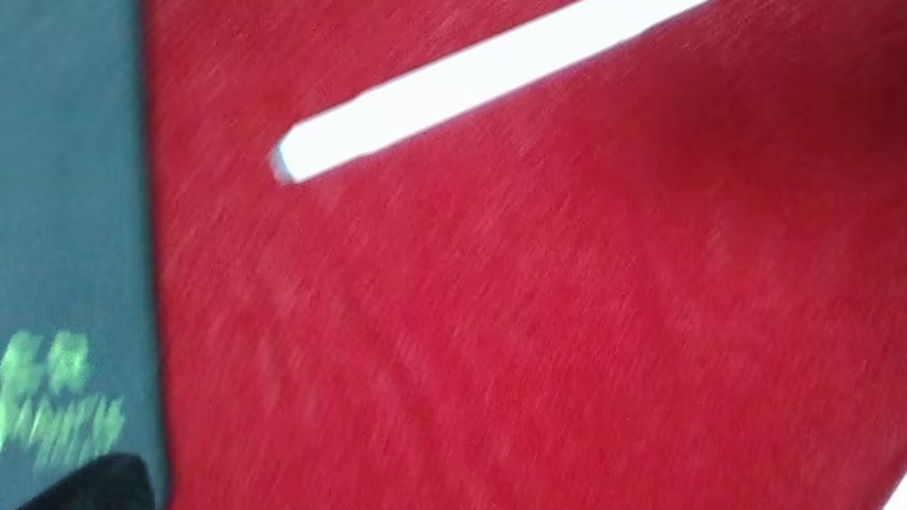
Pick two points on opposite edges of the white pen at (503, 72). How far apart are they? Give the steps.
True size: about 1.8 cm
Opposite edges: (489, 40), (512, 91)
Size in the image = sqrt((512 - 489)^2 + (91 - 40)^2) = 56 px
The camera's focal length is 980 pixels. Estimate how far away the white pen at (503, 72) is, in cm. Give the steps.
Distance = focal length * true size / size in the image = 980 * 1.8 / 56 = 31.5 cm
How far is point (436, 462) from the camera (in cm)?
33.9
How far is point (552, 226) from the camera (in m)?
0.330
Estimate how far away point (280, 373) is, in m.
0.328
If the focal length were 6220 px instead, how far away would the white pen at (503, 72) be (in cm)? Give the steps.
Distance = focal length * true size / size in the image = 6220 * 1.8 / 56 = 199.9 cm
